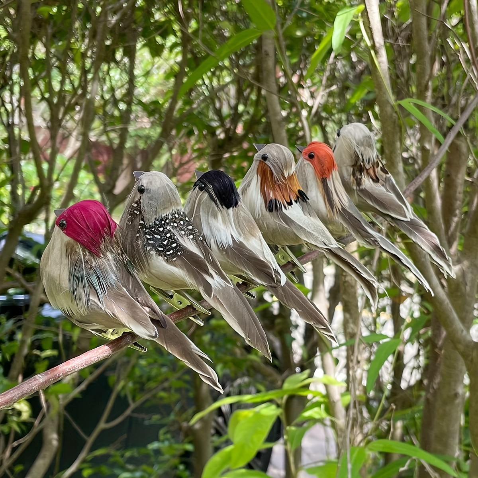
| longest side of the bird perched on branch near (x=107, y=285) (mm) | 125 |
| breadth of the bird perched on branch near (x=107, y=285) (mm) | 45 |
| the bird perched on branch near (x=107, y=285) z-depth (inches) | 15.7 |
